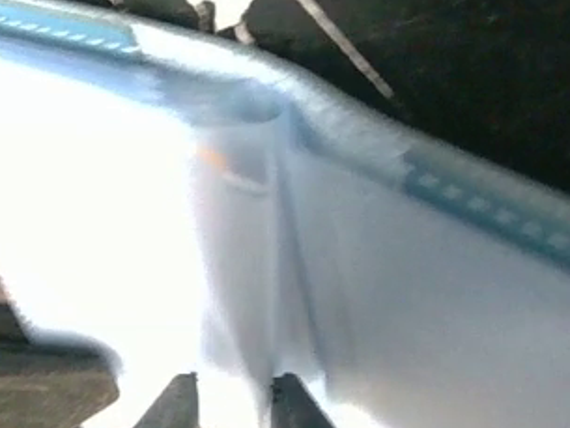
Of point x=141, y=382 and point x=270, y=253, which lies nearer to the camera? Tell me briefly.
Point x=270, y=253, by the look of it.
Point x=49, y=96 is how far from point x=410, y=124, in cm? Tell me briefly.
Roughly 5.6 centimeters in a straight line.
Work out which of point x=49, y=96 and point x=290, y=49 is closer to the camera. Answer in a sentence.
Pretty sure it's point x=290, y=49.
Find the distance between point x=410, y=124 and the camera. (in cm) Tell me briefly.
10.1 centimeters.
